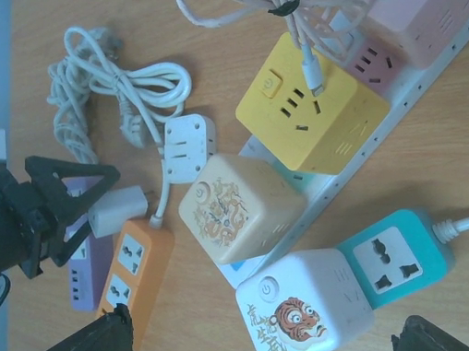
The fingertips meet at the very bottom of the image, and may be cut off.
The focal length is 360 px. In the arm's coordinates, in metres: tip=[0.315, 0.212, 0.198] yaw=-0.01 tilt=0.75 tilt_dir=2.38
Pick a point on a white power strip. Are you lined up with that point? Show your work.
White power strip: pixel (318, 187)
Where the gripper would land if lowered straight down: (407, 268)
Gap right in the image: about -0.060 m
Gap up in the image: about 0.053 m
Image right, in the arm's axes = (cos(yaw), sin(yaw)) = (cos(-0.01), sin(-0.01)) = (1.000, -0.010)
Image up, in the arm's axes = (-sin(yaw), cos(yaw)) = (0.010, 1.000)
Move = gap right * image right + gap up * image up = -0.060 * (1.000, -0.010) + 0.053 * (0.010, 1.000) = (-0.059, 0.054) m
Target = tip + move = (0.315, 0.212) + (-0.059, 0.054) = (0.256, 0.266) m
Length of the move = sqrt((-0.059)^2 + 0.054^2) = 0.080 m
Lined up (within 0.02 m)? 0.080 >= 0.02, so no
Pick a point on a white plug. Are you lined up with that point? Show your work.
White plug: pixel (189, 146)
Where the gripper would land if lowered straight down: (407, 268)
Gap right in the image: about -0.199 m
Gap up in the image: about 0.100 m
Image right, in the arm's axes = (cos(yaw), sin(yaw)) = (cos(-0.01), sin(-0.01)) = (1.000, -0.010)
Image up, in the arm's axes = (-sin(yaw), cos(yaw)) = (0.010, 1.000)
Move = gap right * image right + gap up * image up = -0.199 * (1.000, -0.010) + 0.100 * (0.010, 1.000) = (-0.198, 0.102) m
Target = tip + move = (0.315, 0.212) + (-0.198, 0.102) = (0.117, 0.314) m
Length of the move = sqrt((-0.198)^2 + 0.102^2) = 0.223 m
Lined up (within 0.02 m)? 0.223 >= 0.02, so no
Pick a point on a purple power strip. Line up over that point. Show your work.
Purple power strip: pixel (90, 263)
Where the gripper would land if lowered straight down: (407, 268)
Gap right in the image: about -0.348 m
Gap up in the image: about -0.021 m
Image right, in the arm's axes = (cos(yaw), sin(yaw)) = (cos(-0.01), sin(-0.01)) = (1.000, -0.010)
Image up, in the arm's axes = (-sin(yaw), cos(yaw)) = (0.010, 1.000)
Move = gap right * image right + gap up * image up = -0.348 * (1.000, -0.010) + (-0.021) * (0.010, 1.000) = (-0.348, -0.018) m
Target = tip + move = (0.315, 0.212) + (-0.348, -0.018) = (-0.033, 0.194) m
Length of the move = sqrt((-0.348)^2 + (-0.018)^2) = 0.348 m
Lined up already (within 0.02 m)? 0.348 >= 0.02, so no
